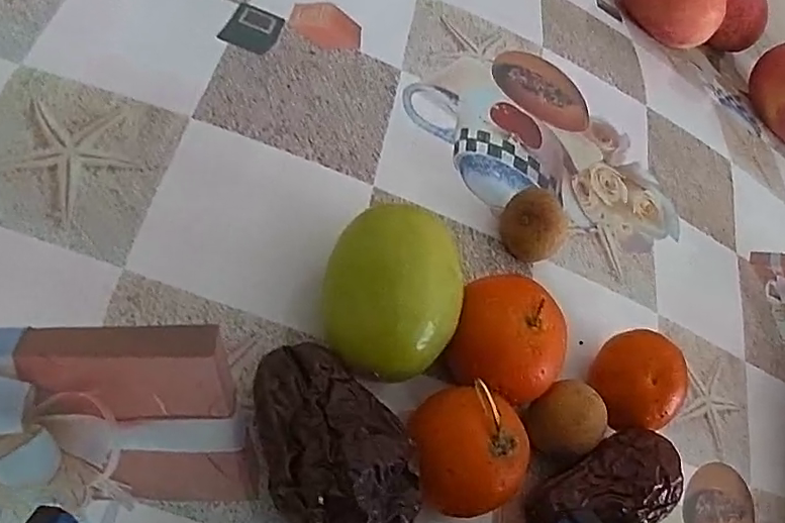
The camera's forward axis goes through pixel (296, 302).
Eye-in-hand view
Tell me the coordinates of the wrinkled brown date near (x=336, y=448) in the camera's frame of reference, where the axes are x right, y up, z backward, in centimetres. (0.6, -2.6, -14.2)
